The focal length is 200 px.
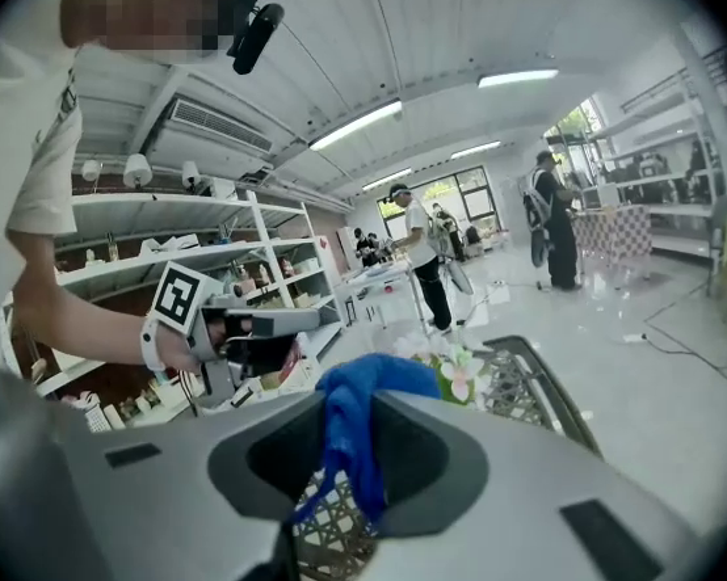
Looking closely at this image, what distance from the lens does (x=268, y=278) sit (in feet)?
5.638

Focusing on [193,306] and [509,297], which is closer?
[193,306]

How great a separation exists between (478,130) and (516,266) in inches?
110.40

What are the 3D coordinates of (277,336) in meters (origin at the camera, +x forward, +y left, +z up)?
(0.199, 0.092, -0.050)

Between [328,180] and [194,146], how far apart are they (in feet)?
9.901

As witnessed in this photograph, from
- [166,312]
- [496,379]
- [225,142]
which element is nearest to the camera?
[166,312]

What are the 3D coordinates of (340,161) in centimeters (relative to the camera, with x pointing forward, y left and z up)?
(334.0, 40.2, 243.7)

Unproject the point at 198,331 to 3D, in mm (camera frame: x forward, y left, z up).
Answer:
(163, 169, -42)

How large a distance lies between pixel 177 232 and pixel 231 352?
204.5cm

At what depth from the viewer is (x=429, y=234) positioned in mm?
1685

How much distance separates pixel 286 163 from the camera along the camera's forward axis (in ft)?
7.953

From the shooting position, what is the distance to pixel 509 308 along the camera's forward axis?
188.1 centimetres

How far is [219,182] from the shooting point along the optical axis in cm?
136.3

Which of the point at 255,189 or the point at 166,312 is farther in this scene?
the point at 255,189

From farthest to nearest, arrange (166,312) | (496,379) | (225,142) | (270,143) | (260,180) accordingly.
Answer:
(260,180) → (270,143) → (225,142) → (496,379) → (166,312)

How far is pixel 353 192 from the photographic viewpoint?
435.3 cm

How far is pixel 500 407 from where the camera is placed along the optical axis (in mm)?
319

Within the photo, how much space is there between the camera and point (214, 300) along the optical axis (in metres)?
0.185

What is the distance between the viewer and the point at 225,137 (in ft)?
4.550

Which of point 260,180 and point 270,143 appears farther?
point 260,180

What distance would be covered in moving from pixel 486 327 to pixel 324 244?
2373 millimetres

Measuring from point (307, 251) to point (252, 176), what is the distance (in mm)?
1315

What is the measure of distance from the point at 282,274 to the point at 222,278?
0.773 meters
